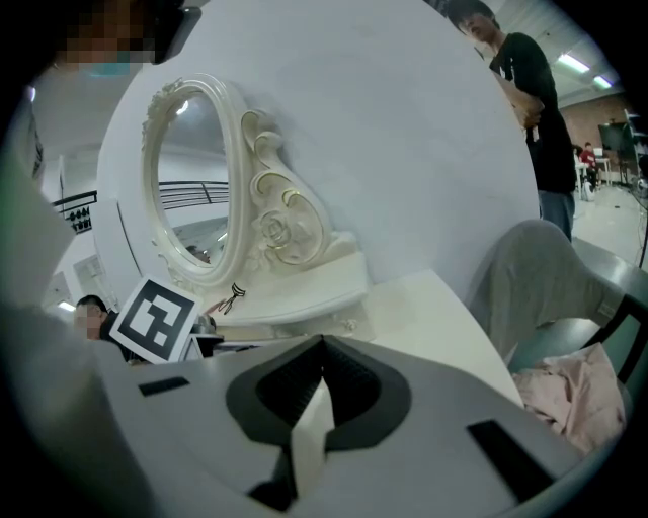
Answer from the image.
Prompt: Which one is deeper in the image, the point at <392, 157> or the point at <301, 353>?
Response: the point at <392, 157>

Prompt: Find the distance between the point at <468, 284> and the camera.
Response: 10.3 inches

Prompt: Guess how far the point at <289, 285> is from the lens.
Response: 10.3 inches

Prompt: Quick one: depth of the point at <299, 202>?
Response: 9.8 inches

Prompt: What's the straight distance from the point at <306, 207> over to the point at <392, 157>?
Response: 6.9 inches

Prompt: Say how far the point at <468, 284> is from the point at <299, 202>.
Response: 15.3 inches

